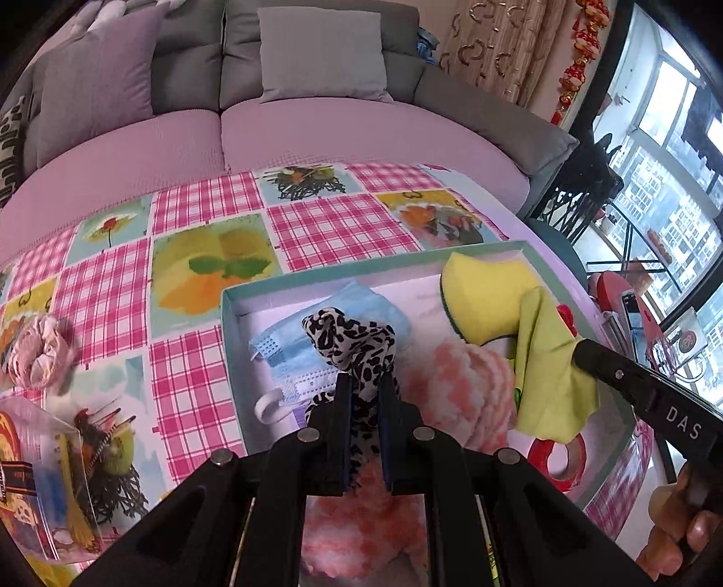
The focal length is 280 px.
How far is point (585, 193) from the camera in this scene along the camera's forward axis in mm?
1105

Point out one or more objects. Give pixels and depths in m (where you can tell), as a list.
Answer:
- spotted black-and-white scrunchie (348,337): 0.128 m
- shallow green-rimmed box (361,270): 0.197 m
- blue face mask (307,342): 0.150 m
- pink fluffy cloth (457,384)

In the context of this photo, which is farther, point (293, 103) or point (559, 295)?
point (293, 103)

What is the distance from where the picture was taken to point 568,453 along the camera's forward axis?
152mm

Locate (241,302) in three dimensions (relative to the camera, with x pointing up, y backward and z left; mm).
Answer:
(6, -170, 78)

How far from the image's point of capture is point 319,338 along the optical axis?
133 mm

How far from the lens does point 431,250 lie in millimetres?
212

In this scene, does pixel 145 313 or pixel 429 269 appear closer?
pixel 145 313

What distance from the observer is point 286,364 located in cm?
14.9

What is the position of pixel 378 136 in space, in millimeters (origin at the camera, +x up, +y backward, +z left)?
(347, -472, -36)

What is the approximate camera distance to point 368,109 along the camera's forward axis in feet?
1.903

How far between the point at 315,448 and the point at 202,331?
13.8 cm

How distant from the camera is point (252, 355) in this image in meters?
0.162

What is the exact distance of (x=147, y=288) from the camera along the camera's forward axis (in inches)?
6.95

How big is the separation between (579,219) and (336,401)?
5.786ft

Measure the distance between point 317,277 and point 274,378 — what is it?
2.91 inches

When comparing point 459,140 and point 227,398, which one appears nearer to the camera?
point 227,398

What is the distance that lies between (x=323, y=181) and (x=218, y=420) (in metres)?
0.277
